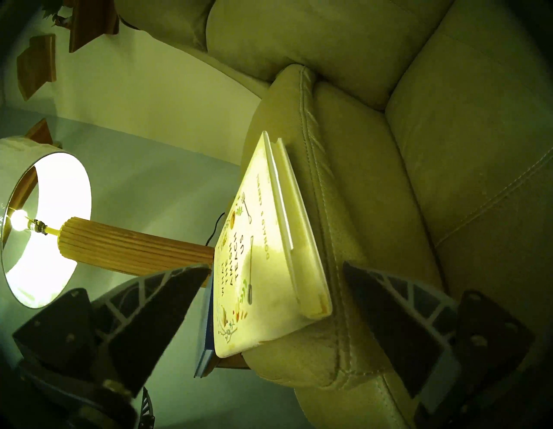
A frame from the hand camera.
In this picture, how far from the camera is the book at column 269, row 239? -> 4.6 inches.
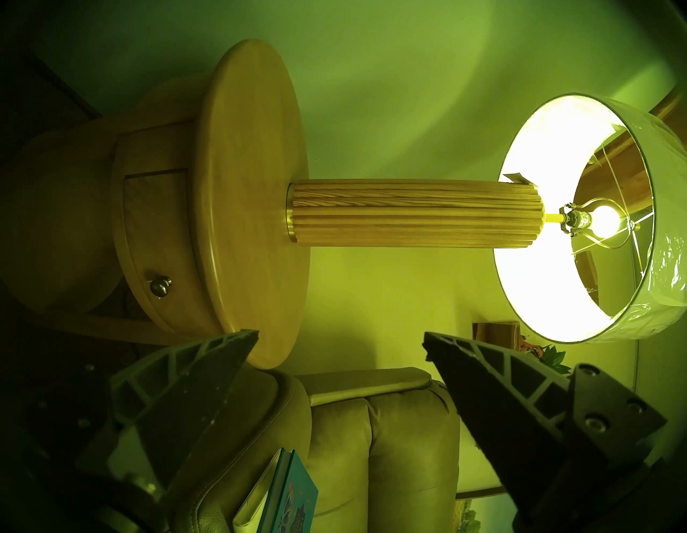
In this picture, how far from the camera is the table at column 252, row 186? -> 11.1 inches.
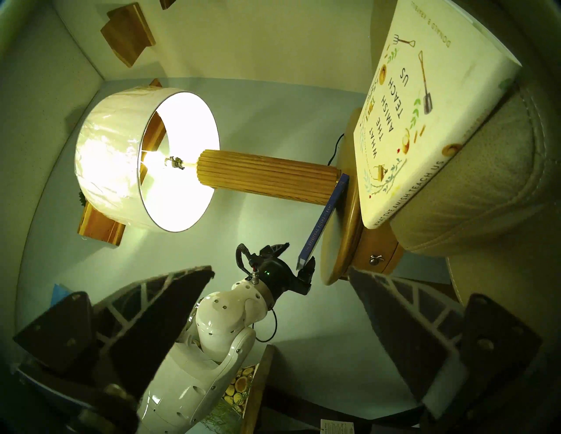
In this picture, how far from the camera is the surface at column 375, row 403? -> 27.2 inches.
